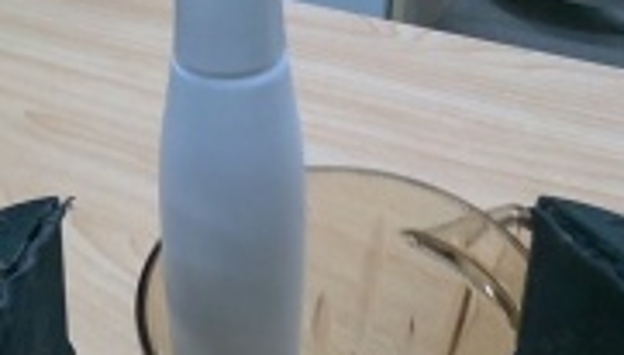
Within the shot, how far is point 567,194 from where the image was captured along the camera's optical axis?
0.334 m

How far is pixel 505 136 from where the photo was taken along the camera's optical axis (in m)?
0.370

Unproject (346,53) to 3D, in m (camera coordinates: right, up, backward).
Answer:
(0.018, 0.070, -0.430)

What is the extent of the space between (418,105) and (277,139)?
0.937ft

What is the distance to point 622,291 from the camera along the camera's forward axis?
0.084 metres

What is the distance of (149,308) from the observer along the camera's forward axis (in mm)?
135

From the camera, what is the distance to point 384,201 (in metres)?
0.169

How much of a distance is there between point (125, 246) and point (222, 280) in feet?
0.599

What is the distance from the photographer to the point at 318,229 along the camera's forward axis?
0.174 metres

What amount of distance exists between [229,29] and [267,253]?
0.037m

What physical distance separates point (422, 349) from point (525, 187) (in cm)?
16.8

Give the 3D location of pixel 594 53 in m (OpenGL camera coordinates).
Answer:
(0.617, 0.272, -1.740)

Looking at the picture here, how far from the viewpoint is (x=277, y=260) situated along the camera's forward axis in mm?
121

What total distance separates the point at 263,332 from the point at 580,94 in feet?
1.047

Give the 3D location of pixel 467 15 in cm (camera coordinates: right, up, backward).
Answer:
(36.7, 38.9, -187.2)

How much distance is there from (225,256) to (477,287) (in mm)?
68

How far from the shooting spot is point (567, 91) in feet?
1.331

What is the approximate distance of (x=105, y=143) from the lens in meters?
0.348
